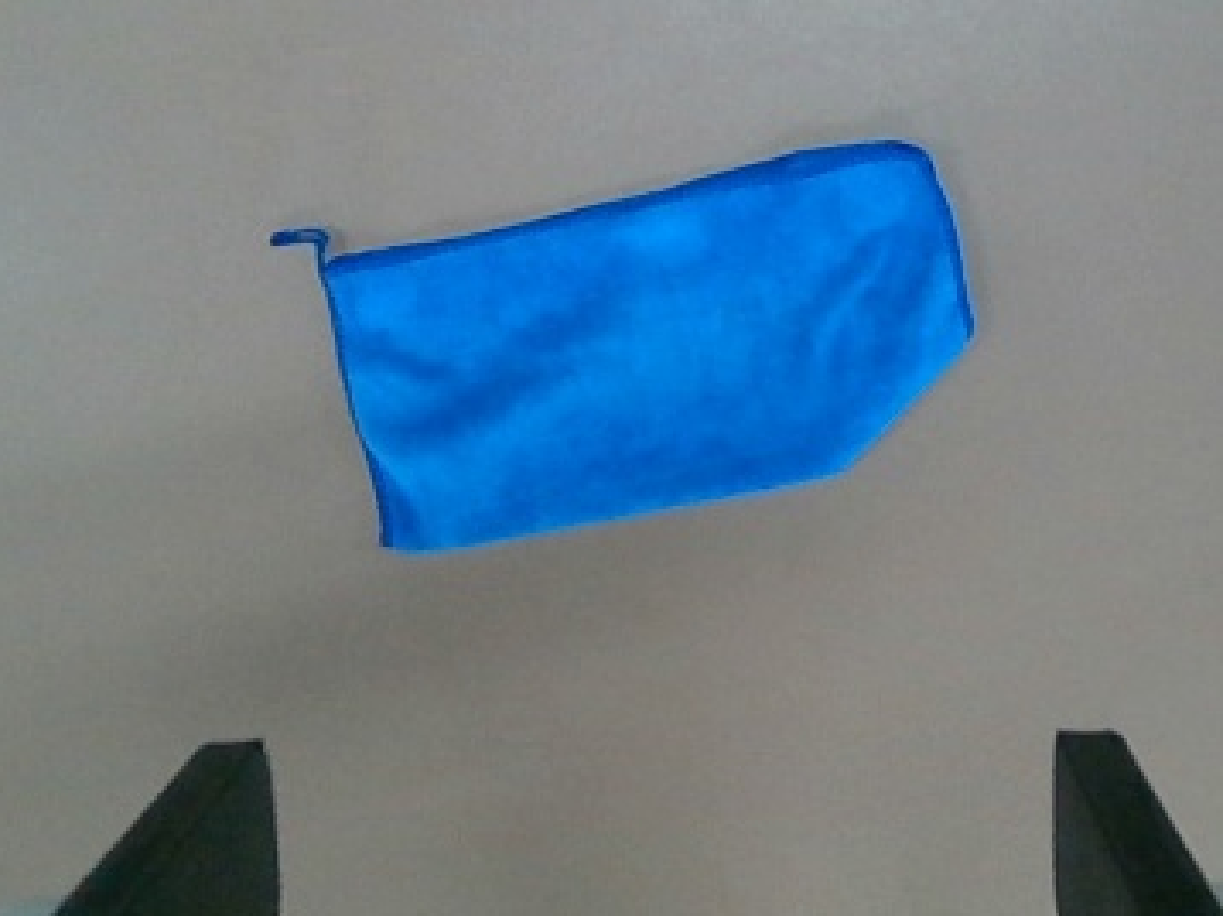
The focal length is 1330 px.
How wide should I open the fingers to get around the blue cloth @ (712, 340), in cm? 14.8 cm
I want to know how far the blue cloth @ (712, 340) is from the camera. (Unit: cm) 62.5 cm
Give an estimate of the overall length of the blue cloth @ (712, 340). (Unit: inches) 11.6 in
